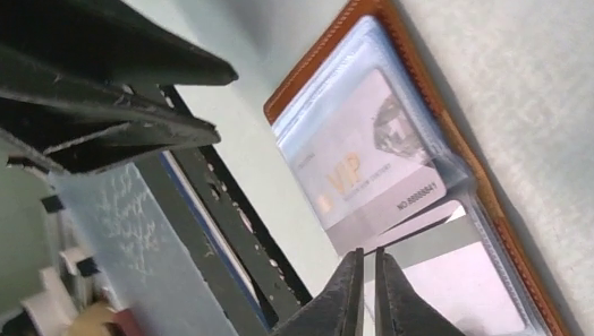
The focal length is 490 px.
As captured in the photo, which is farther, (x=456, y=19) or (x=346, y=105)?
(x=346, y=105)

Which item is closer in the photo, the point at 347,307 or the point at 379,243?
the point at 347,307

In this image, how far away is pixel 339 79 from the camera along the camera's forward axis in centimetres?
20.0

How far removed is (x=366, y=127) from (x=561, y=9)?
8.4 cm

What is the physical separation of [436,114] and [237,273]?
24.4 centimetres

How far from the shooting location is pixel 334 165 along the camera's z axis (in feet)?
0.71

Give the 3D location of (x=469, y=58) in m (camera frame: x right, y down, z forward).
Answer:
(0.058, -0.037, 0.159)

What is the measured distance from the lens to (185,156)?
37.9 centimetres

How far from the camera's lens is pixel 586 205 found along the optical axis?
0.14 meters

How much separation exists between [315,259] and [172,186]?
0.566 ft

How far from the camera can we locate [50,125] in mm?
243

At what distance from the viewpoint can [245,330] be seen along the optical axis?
387 millimetres

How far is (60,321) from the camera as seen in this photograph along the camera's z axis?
98.8 centimetres

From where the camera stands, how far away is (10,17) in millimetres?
232

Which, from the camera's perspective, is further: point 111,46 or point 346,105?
point 111,46

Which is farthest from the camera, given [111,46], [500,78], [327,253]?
[327,253]

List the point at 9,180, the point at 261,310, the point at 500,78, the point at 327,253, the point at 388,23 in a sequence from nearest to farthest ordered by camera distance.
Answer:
the point at 500,78, the point at 388,23, the point at 327,253, the point at 261,310, the point at 9,180

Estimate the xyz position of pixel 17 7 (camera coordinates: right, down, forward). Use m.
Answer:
(-0.117, -0.068, 0.234)

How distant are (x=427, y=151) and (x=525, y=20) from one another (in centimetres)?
5.4

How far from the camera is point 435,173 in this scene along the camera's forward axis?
6.75 inches

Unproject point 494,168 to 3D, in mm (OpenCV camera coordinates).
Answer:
(69, 0, 163)

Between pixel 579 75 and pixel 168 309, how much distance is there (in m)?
0.51

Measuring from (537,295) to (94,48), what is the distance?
0.22 metres
